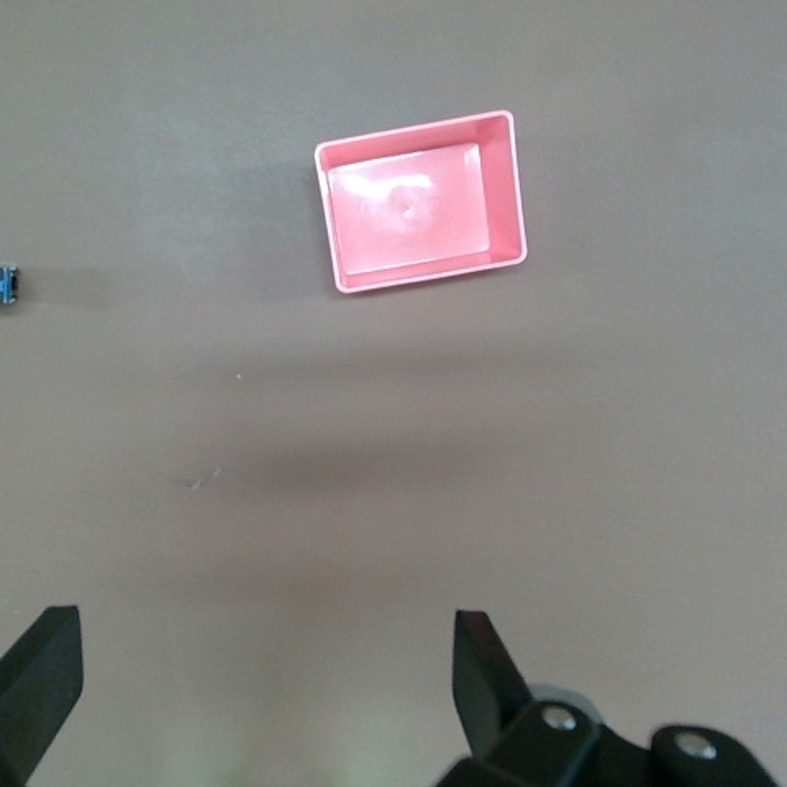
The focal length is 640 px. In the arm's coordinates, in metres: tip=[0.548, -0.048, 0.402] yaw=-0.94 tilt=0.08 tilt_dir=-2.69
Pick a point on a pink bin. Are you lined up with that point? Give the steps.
Pink bin: at (422, 204)
Spot straight below the gripper: (305, 374)
Offset right in the picture ≈ 0.100 m
Offset up in the picture ≈ 0.145 m
Picture right, in the arm's axes = (cos(yaw), sin(yaw)) = (cos(-0.94), sin(-0.94)) = (0.590, -0.808)
Picture up, in the arm's axes = (-sin(yaw), cos(yaw)) = (0.808, 0.590)
Move = offset right × picture right + offset up × picture up = 0.100 × (0.590, -0.808) + 0.145 × (0.808, 0.590) = (0.176, 0.005) m
Goal = tip + move = (0.548, -0.048) + (0.176, 0.005) = (0.724, -0.043) m
Length of the move = √(0.176² + 0.005²) = 0.176 m
Lined up (within 0.02 m)? 0.176 ≥ 0.02, so no
